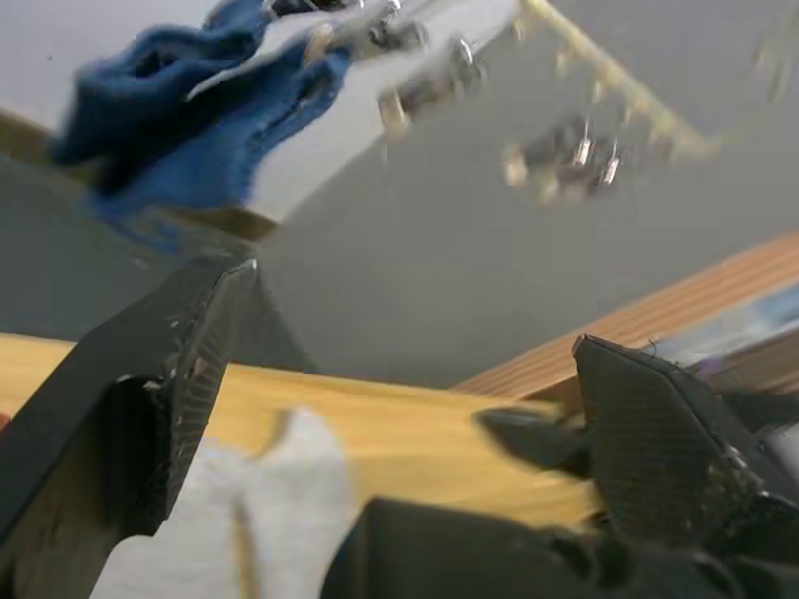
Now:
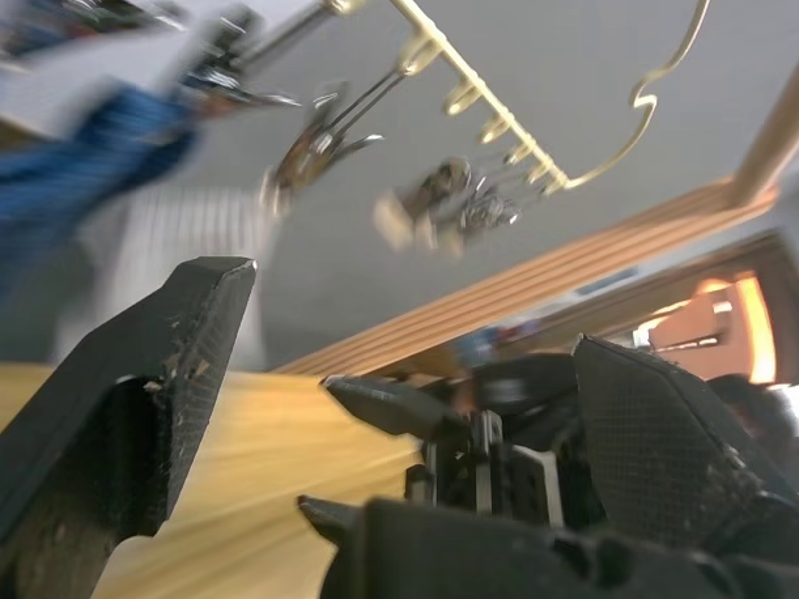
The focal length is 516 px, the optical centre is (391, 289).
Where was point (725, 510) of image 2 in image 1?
on the gripper
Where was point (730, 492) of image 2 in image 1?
on the gripper
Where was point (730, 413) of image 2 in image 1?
on the gripper
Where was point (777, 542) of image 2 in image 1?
on the gripper
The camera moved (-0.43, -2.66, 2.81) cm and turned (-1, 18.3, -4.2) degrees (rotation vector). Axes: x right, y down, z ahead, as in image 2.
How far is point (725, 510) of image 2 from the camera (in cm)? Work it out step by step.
Same point in image 1: it moves with the camera, so can't triangulate
Depth ≈ 6.1 cm
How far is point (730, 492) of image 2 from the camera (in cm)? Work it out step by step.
Same point in image 1: it moves with the camera, so can't triangulate
Depth ≈ 6.1 cm
